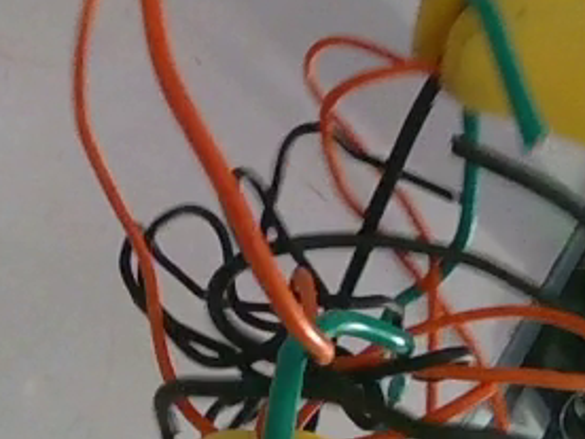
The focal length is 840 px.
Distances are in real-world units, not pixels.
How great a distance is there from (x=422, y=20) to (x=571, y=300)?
35.8 centimetres

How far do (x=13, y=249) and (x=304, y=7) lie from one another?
0.186 meters

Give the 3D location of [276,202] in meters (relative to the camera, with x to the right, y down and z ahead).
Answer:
(-0.007, -0.007, 0.340)

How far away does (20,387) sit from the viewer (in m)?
0.257

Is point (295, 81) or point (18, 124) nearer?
point (18, 124)

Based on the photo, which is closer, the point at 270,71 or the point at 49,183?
the point at 49,183

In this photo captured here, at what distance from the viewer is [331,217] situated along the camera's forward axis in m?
0.358

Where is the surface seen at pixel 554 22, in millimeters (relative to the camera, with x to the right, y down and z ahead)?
(34, -26, 108)

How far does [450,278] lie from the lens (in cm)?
39.6

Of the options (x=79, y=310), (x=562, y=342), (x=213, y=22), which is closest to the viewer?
(x=79, y=310)

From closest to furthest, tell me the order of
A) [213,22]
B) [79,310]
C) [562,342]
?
[79,310] < [213,22] < [562,342]

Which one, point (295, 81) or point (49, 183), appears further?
point (295, 81)

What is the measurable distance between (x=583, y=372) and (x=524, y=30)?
13.66 inches

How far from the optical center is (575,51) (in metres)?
0.110

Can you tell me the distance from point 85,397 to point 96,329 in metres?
0.022

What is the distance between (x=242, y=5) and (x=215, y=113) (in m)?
0.058

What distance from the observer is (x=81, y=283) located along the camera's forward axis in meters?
0.279

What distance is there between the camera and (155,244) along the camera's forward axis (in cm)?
30.2

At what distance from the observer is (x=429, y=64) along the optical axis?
0.386 feet

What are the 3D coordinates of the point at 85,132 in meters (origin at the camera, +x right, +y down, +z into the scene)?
(-0.073, -0.031, 0.291)

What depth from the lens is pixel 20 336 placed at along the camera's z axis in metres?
0.261

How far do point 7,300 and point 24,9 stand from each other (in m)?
0.106

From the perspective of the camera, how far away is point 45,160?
0.928 ft
